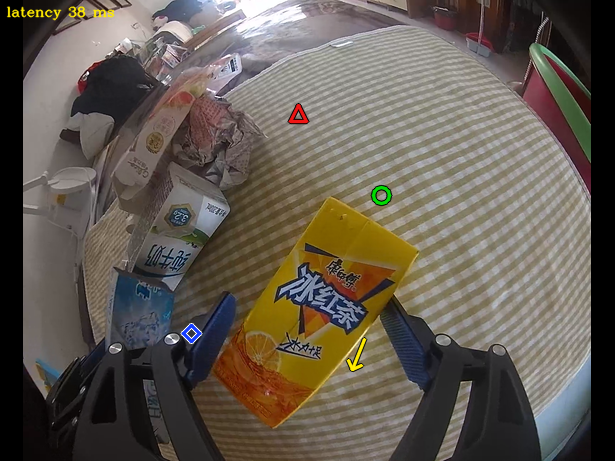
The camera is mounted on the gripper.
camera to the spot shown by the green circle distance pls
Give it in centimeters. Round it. 14 centimetres
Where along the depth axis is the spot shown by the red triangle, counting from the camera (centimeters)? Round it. 18 centimetres
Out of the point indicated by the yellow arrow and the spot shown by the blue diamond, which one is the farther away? The point indicated by the yellow arrow
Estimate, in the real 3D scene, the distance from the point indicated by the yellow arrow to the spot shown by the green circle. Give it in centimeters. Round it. 12 centimetres
